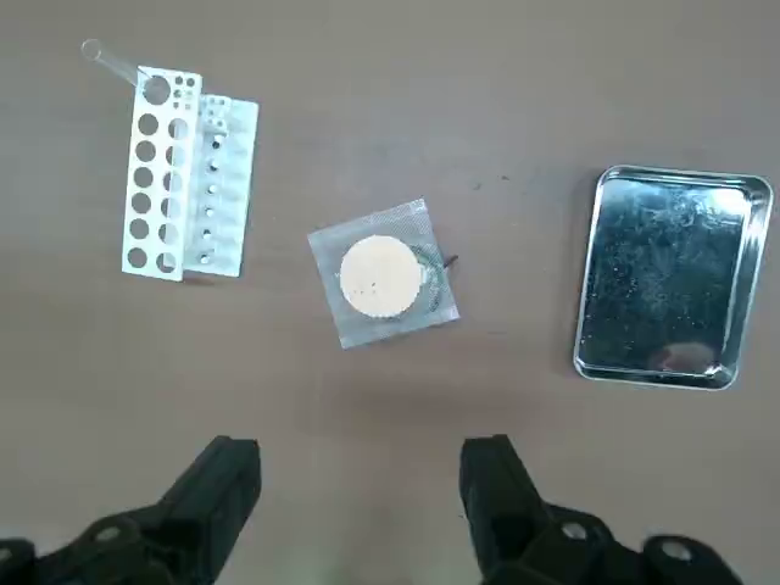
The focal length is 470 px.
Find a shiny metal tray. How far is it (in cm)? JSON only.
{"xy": [670, 274], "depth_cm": 58.4}
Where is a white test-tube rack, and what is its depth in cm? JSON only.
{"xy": [184, 172], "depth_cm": 50.6}
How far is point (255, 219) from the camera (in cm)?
60.5
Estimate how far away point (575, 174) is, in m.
0.57
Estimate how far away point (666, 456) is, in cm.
61.7
